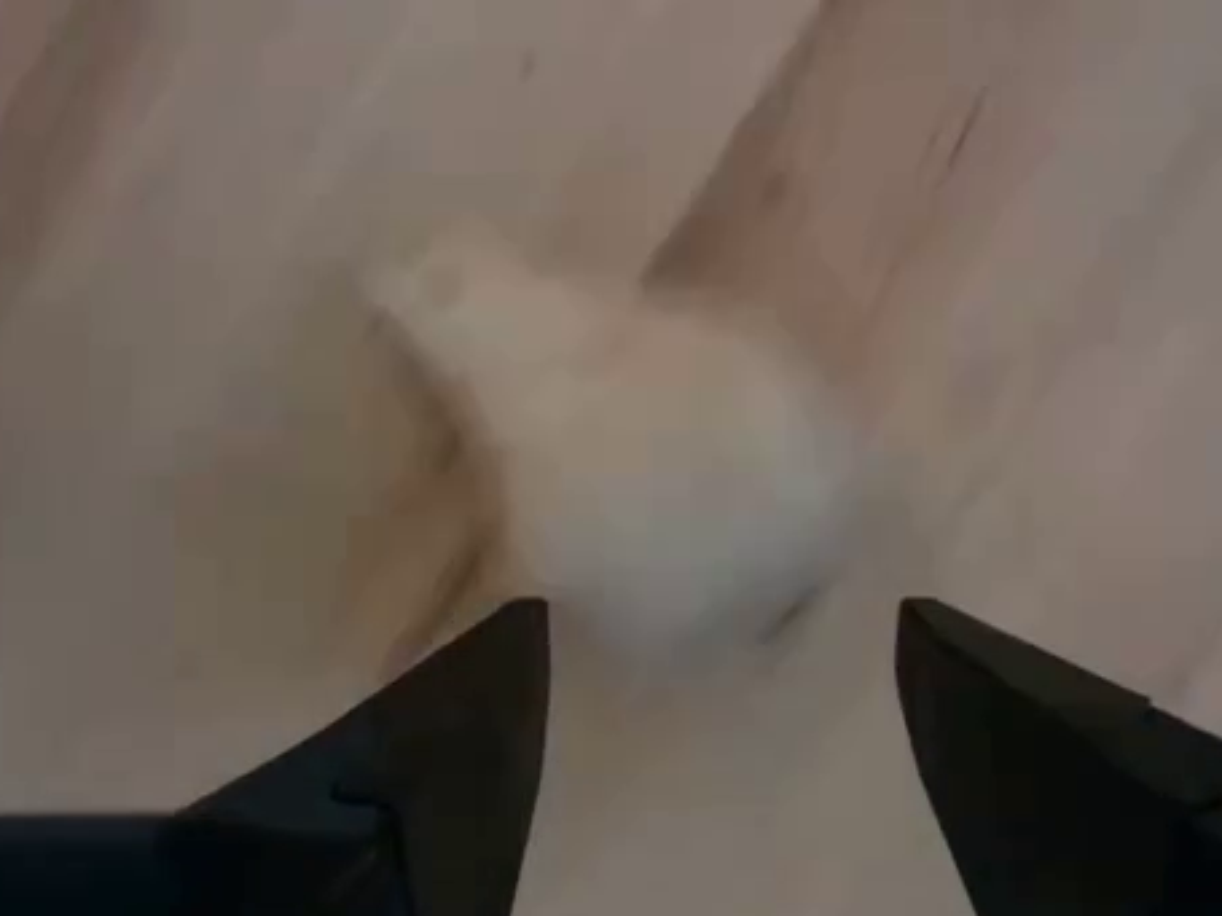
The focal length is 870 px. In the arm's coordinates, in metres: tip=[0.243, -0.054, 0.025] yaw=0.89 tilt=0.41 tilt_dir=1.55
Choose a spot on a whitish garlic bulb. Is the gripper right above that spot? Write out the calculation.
Whitish garlic bulb: pixel (662, 498)
Where the gripper would land: (670, 604)
Offset right in the image ≈ -0.003 m
Offset up in the image ≈ 0.016 m
Image right, in the arm's axes = (cos(yaw), sin(yaw)) = (cos(0.89), sin(0.89)) = (0.629, 0.777)
Image up, in the arm's axes = (-sin(yaw), cos(yaw)) = (-0.777, 0.629)
Move = offset right * image right + offset up * image up = -0.003 * (0.629, 0.777) + 0.016 * (-0.777, 0.629) = (-0.014, 0.008) m
Goal = tip + move = (0.243, -0.054) + (-0.014, 0.008) = (0.229, -0.046) m
Length of the move = sqrt((-0.014)^2 + 0.008^2) = 0.016 m
Lined up (within 0.02 m)? 0.016 < 0.02, so yes
